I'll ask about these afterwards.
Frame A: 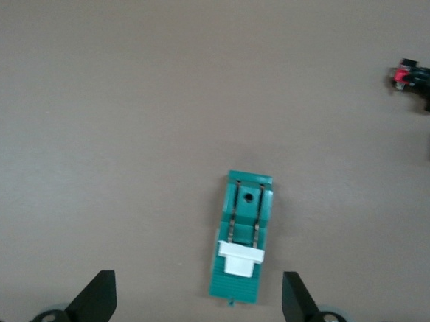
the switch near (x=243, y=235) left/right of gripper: Right
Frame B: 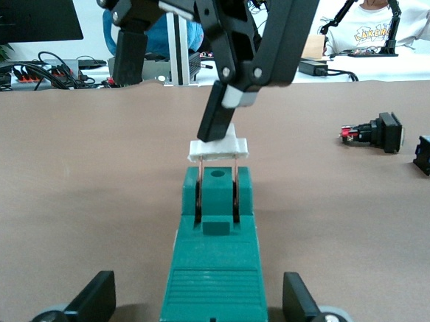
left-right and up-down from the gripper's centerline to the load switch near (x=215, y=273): Right by 1 centimeter, up by 2 centimeters
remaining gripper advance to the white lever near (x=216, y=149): 4 centimeters
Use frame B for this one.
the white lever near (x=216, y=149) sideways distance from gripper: Right by 1 centimeter
